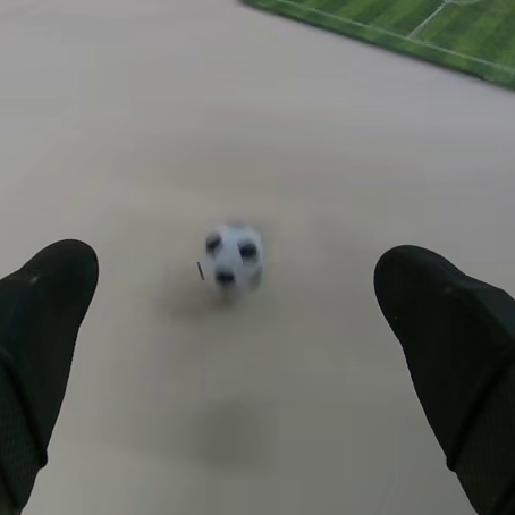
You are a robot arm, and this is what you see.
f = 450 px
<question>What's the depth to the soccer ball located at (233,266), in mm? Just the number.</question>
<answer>147</answer>
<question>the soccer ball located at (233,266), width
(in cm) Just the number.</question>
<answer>1.9</answer>
